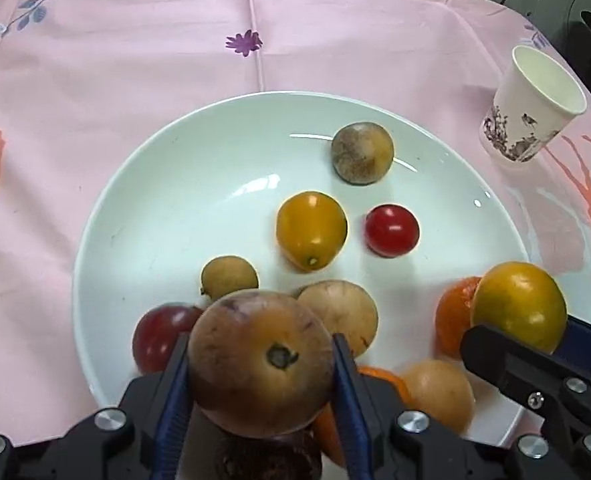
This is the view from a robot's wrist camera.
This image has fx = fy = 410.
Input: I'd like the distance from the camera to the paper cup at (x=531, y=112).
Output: 25.7 cm
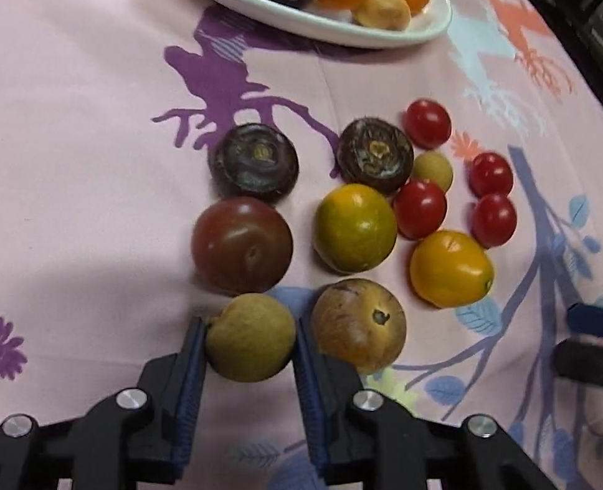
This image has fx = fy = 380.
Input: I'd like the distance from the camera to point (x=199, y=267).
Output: 14.3 cm
